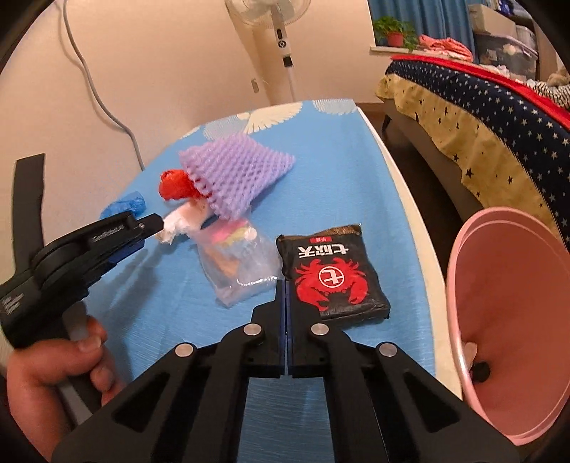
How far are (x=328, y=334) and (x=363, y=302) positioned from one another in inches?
1.84

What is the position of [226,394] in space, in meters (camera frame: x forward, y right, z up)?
(0.046, -0.016, -0.044)

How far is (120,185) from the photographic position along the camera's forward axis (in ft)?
1.118

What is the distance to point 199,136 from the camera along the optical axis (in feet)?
1.560

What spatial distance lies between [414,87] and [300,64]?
0.917 metres

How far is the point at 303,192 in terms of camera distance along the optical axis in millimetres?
226

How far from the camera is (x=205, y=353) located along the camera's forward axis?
0.225 ft

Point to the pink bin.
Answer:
(505, 320)

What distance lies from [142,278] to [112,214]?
153 millimetres

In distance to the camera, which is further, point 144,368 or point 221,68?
point 221,68

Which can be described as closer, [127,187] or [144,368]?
[144,368]

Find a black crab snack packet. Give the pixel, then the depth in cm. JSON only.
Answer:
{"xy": [331, 274], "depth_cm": 12.5}

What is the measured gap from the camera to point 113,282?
0.636 ft

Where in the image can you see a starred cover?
(480, 118)

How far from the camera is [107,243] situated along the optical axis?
10.1 cm

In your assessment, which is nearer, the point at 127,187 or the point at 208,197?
the point at 208,197

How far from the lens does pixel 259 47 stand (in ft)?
3.394

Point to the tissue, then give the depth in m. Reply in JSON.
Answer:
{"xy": [181, 224], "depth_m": 0.210}

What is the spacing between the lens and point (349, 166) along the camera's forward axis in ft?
0.781

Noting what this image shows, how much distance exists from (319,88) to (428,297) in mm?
1497

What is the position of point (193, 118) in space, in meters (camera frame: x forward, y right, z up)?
(0.564, -0.279, 0.355)

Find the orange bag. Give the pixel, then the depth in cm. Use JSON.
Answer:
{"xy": [175, 183], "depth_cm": 21.2}

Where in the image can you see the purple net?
(234, 171)
